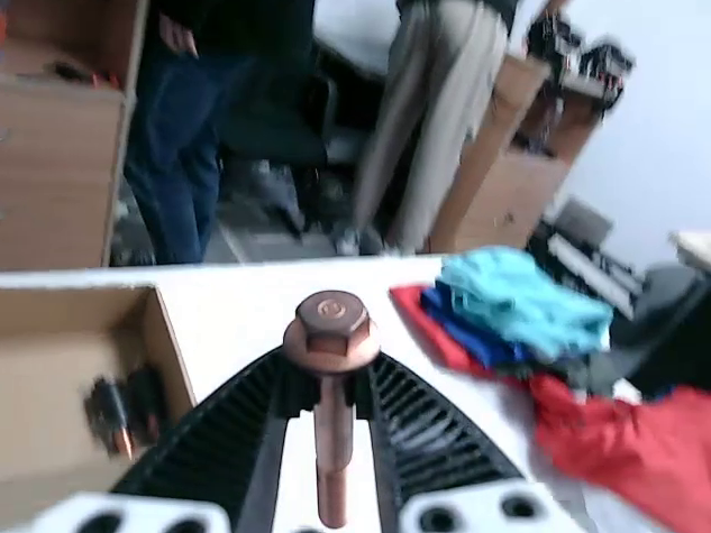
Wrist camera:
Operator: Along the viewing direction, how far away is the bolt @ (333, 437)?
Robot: ~138 millimetres
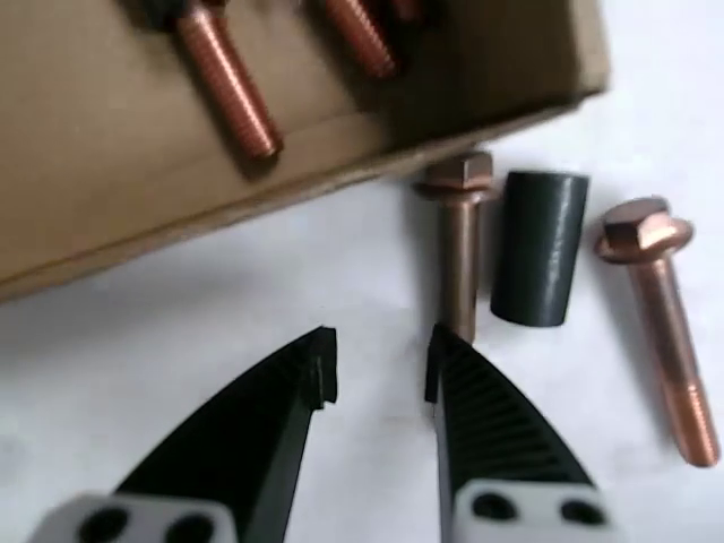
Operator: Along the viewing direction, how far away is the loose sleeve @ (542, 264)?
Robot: ~114 millimetres
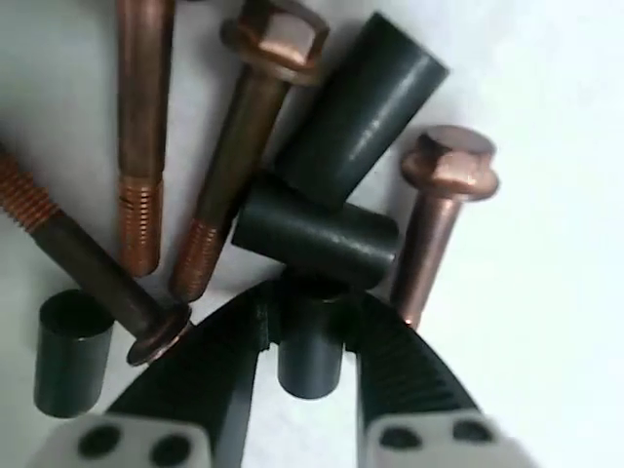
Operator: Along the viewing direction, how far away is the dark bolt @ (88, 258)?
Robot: ~97 millimetres
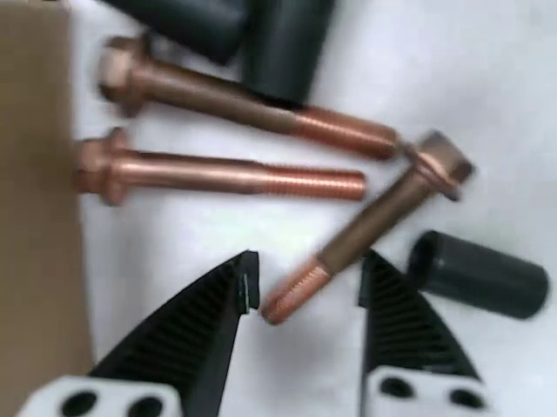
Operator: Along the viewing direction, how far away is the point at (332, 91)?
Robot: ~107 millimetres
